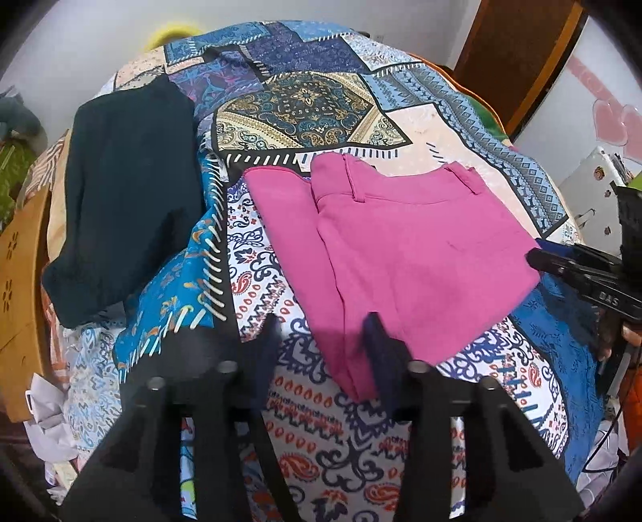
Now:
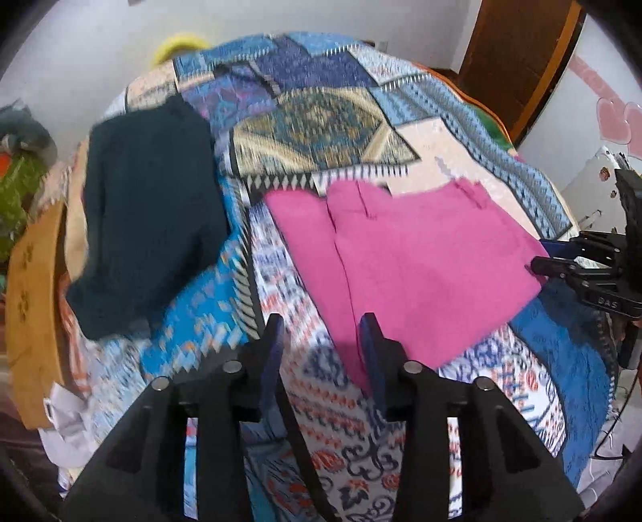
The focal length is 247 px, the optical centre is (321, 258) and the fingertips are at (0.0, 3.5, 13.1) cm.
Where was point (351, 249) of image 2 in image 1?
[334, 231]
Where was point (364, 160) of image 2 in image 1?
[352, 141]
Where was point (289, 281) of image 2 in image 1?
[263, 261]
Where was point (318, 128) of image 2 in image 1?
[305, 109]
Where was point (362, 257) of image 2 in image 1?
[348, 240]
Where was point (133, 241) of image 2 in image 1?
[109, 224]
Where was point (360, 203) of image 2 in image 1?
[346, 183]
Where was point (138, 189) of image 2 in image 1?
[118, 170]
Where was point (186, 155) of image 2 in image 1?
[167, 135]
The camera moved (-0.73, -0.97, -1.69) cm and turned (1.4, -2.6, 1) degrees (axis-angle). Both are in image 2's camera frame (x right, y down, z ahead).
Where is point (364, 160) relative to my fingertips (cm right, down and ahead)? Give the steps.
Match in image 1: (352, 141)
Lens distortion: too large to triangulate
Depth ≈ 27.8 cm
Right of the camera ≈ 5.2 cm
Down from the camera ≈ -11.9 cm
From the fingertips = (right, down, depth) − fingertips = (5.2, -11.9, 27.8) − (0.0, 3.5, 13.1) = (5.2, -15.4, 14.7) cm
Is that point where the fingertips would close? no
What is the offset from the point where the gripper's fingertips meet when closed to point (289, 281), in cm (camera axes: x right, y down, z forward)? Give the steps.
Match in image 1: (263, 261)
Lens distortion: small
With the camera's turn undone = (263, 261) rotated by (-1.4, 2.6, -1) degrees = (275, 268)
Parallax in x = 275 − 289 = -14 px
Pixels from centre = 275 − 321 = -46 px
Depth = (focal length × move right − pixels from centre × move ahead) ÷ parallax = (247 × (-0.73) − (-46) × (-1.69)) ÷ (-14) = (-180.31 − 77.74) ÷ (-14) = -258.05 ÷ (-14) = 18.4 cm
Right of the camera = (x − centre x) × depth ÷ focal length = (289 − 321) × 18.4 ÷ 247 = -2.4 cm
Down from the camera = (y − centre y) × depth ÷ focal length = (281 − 258) × 18.4 ÷ 247 = 1.7 cm
From the fingertips = (right, down, depth) − fingertips = (-2.4, 1.7, 18.4) − (0.0, 3.5, 13.1) = (-2.4, -1.8, 5.3) cm
Is that point where the fingertips would close? no
